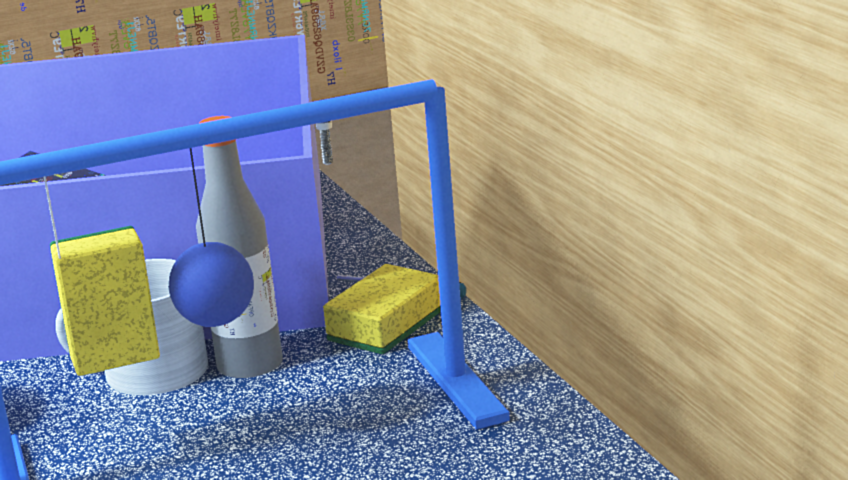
- From where the camera stands, is the spot at pixel (534, 81) or the bolt at (325, 141) closer? Reply in plain English.
- The bolt at (325, 141) is nearer.
- From where the camera stands, is the spot at pixel (112, 46) or the ball at (211, 284) closer? Reply in plain English.
- The ball at (211, 284) is nearer.
- From where the camera stands, is the spot at pixel (174, 79) or the spot at pixel (279, 476) closer? Reply in plain English.
- The spot at pixel (279, 476) is nearer.
- From where the camera stands, is the sponge at (105, 300) or the spot at pixel (373, 335) closer? Reply in plain English.
- The sponge at (105, 300) is nearer.
- From where the camera stands, is the spot at pixel (641, 138) or the spot at pixel (501, 469) closer? Reply in plain English.
- The spot at pixel (501, 469) is nearer.
- How far is the ball at (211, 284) to the bolt at (325, 141)? Reply in plain English.
- approx 0.5 feet
